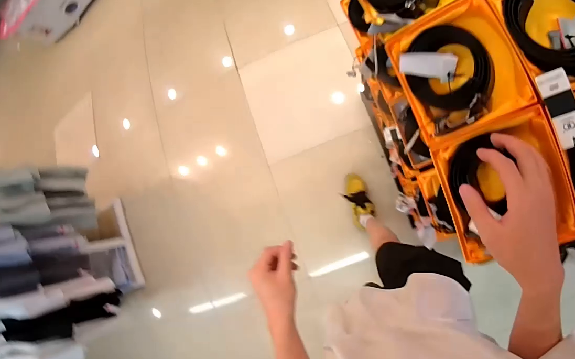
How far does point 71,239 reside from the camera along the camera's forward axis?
141.5 cm

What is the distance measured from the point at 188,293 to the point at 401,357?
1.726 metres

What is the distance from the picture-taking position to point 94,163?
7.288 feet

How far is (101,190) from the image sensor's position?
2162 millimetres

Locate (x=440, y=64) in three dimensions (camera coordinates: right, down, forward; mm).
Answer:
(172, -140, 331)

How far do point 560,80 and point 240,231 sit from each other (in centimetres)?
159.3

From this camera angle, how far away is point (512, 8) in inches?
10.03

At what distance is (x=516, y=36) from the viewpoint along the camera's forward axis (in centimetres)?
25.9

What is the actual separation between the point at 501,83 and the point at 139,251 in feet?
7.015

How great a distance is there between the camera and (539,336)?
23.4 cm

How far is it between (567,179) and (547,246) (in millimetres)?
76

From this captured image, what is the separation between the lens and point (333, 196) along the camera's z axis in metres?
1.500

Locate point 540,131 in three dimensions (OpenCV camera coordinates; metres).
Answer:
(0.267, -0.062, 0.267)

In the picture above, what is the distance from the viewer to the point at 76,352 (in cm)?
96.3

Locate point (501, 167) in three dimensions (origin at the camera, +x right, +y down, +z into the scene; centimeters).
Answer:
(19.3, -1.7, 24.9)

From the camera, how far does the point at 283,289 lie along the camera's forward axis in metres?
0.464
